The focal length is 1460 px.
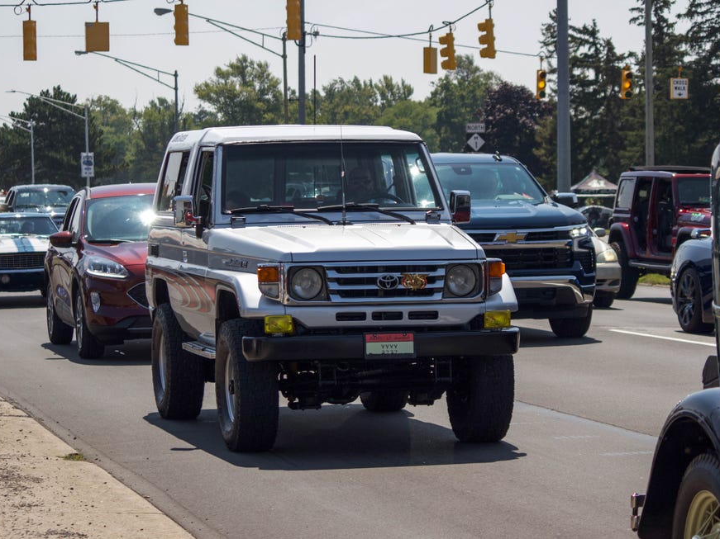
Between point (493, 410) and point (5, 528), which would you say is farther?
point (493, 410)

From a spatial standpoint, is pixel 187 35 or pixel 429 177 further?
pixel 187 35

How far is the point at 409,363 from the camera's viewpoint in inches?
374

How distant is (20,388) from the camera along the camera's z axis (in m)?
13.2

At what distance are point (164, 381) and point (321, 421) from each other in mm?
1243

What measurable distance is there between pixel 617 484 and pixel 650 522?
291cm

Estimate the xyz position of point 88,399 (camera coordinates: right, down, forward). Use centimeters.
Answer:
(-231, 110, 1245)

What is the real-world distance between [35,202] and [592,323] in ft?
79.8

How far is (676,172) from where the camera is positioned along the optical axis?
23622 mm

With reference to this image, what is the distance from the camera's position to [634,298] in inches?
996

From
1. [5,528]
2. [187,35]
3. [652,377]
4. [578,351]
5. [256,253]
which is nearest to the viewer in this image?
[5,528]

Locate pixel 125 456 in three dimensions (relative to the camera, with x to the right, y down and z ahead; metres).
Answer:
(-1.53, 1.22, 9.55)

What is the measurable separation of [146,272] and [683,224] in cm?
1233

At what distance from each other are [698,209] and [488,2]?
1526cm

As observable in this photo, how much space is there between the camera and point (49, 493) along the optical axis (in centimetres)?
807

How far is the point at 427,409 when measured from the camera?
1176cm

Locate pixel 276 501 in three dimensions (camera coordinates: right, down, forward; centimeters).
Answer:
(-46, 127, 800)

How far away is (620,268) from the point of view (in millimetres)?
20650

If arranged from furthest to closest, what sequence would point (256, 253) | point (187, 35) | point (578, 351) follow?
point (187, 35), point (578, 351), point (256, 253)

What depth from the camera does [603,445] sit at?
9778 mm

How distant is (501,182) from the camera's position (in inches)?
717

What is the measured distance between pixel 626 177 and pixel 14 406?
14728 millimetres

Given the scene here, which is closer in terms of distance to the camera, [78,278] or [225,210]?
[225,210]
